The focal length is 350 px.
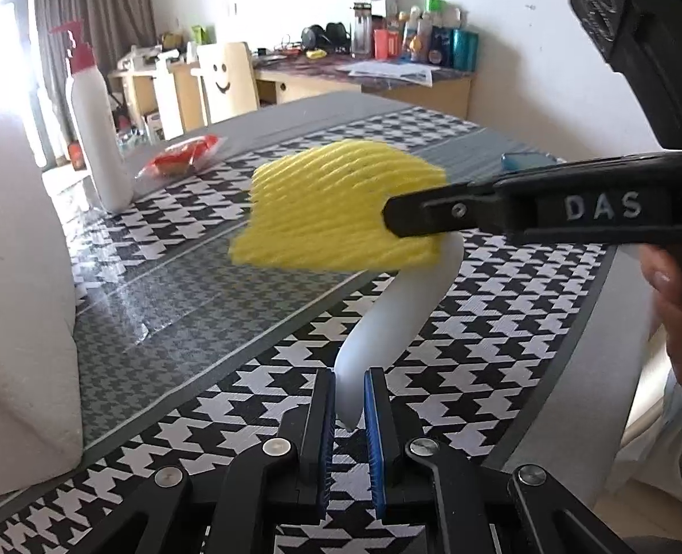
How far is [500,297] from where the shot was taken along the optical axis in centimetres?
20.5

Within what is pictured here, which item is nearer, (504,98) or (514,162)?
(514,162)

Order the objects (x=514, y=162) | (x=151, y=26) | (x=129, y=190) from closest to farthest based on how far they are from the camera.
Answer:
(x=129, y=190) < (x=514, y=162) < (x=151, y=26)

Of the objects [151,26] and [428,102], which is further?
[151,26]

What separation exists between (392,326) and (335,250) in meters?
0.043

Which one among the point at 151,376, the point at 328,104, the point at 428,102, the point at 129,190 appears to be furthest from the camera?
the point at 428,102

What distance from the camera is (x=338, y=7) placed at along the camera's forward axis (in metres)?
1.194

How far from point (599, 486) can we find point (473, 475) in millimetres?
120

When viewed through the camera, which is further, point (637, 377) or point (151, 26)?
point (151, 26)

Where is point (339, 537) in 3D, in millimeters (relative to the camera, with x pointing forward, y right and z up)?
(109, -1, -100)

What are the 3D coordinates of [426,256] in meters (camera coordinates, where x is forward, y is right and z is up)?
(0.146, 0.036, 0.009)

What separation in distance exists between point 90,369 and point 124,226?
15.7cm

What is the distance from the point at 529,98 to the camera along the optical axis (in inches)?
35.78

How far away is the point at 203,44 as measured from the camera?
1.939 meters

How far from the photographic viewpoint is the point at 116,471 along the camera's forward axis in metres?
0.122

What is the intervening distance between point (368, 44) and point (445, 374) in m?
1.243

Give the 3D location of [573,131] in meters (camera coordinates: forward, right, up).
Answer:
(0.854, 0.718, 0.459)

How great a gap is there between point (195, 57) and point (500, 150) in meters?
1.739

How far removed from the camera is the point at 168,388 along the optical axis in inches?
6.23

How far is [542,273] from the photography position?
222mm

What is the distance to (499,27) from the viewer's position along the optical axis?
836mm

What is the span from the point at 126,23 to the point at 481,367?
3.901 m

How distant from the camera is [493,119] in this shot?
1.038m
